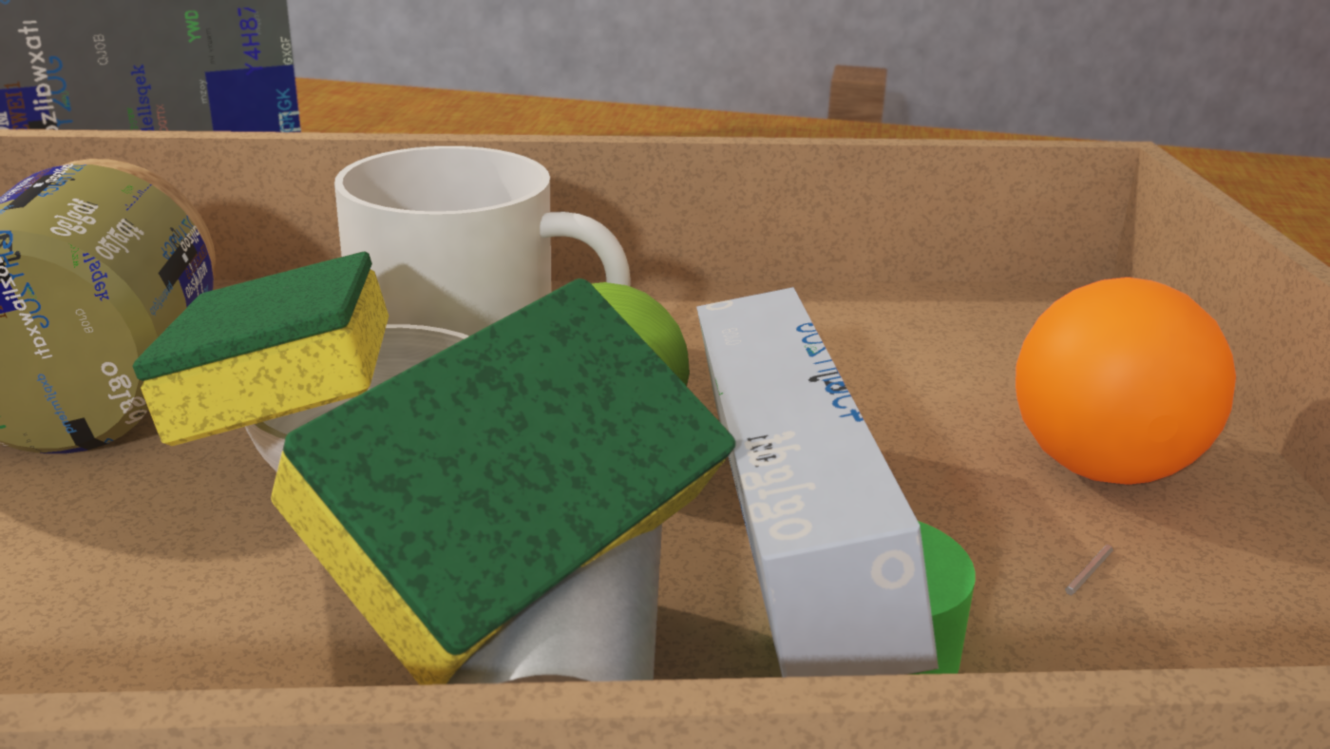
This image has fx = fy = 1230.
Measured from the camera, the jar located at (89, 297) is 0.427 meters away.
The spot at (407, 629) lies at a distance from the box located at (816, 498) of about 0.104 meters.
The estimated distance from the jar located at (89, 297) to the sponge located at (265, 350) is 0.107 meters.
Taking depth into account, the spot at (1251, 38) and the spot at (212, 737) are 3.670 meters apart.
